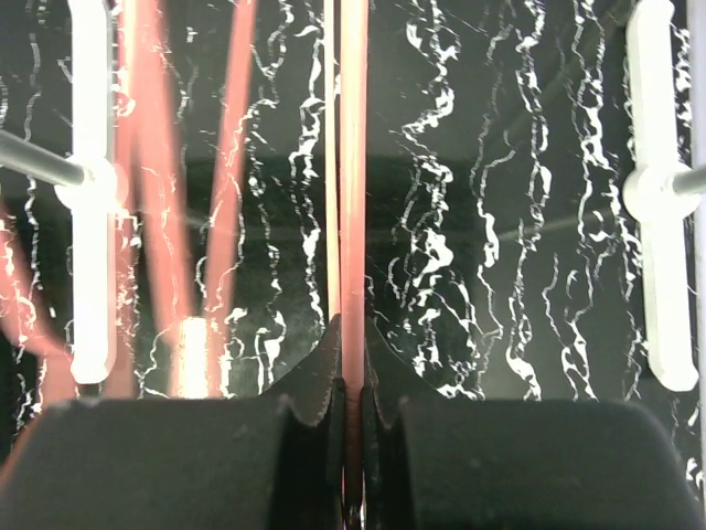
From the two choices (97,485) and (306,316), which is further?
(306,316)

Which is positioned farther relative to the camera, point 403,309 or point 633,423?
point 403,309

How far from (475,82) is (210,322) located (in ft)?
1.17

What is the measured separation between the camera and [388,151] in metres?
0.43

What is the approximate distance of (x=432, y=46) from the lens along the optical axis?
43.2 centimetres

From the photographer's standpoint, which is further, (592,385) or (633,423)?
(592,385)

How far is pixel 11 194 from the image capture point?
426mm

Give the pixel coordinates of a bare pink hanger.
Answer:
(353,166)

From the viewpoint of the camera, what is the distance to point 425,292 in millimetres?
425

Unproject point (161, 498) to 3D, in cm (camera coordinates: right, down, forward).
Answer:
(-1.3, 1.6, 2.9)

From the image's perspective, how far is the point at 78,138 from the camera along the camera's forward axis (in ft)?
1.33

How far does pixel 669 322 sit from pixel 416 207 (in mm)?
263

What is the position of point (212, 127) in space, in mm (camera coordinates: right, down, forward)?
(-145, -142, 429)

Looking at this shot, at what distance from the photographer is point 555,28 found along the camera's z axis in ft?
1.42

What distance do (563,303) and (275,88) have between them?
0.36m

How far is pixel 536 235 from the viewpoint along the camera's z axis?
0.43 metres

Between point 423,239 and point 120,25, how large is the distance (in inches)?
14.69

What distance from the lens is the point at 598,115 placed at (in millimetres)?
430
